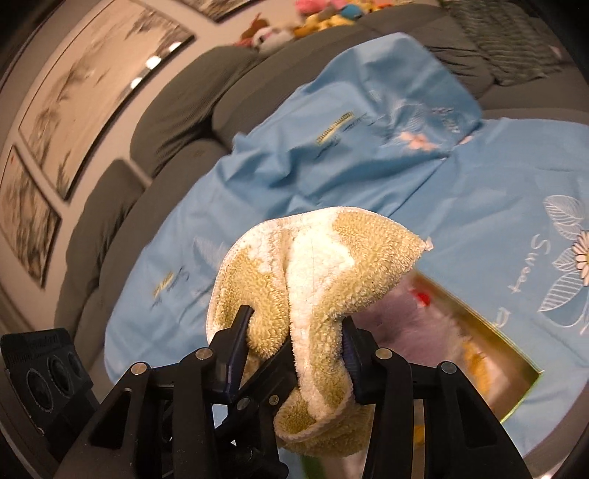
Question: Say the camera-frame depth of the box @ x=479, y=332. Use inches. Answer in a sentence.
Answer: Seen from the camera, the box @ x=479, y=332 lies at a depth of 5.7in.

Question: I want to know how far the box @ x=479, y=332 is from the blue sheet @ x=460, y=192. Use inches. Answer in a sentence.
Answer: The distance of the box @ x=479, y=332 from the blue sheet @ x=460, y=192 is about 10.8in.

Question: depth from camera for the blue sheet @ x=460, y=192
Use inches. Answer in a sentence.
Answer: From the viewpoint of this photo, the blue sheet @ x=460, y=192 is 12.2in away.

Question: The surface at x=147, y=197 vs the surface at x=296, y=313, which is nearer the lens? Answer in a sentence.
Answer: Comparing the surface at x=147, y=197 with the surface at x=296, y=313, the nearer to the camera is the surface at x=296, y=313.

